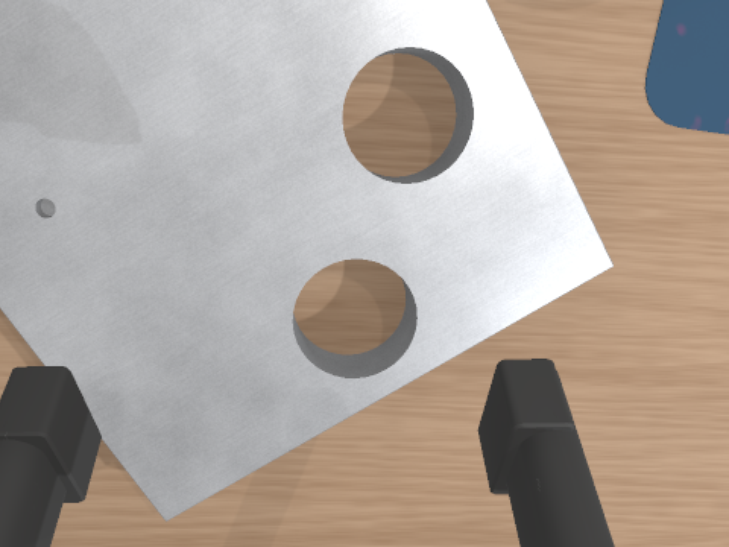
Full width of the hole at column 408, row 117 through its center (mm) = 41
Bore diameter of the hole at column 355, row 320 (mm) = 42
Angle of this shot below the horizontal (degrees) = 74
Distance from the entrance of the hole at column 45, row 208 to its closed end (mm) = 4
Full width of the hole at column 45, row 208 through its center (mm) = 6
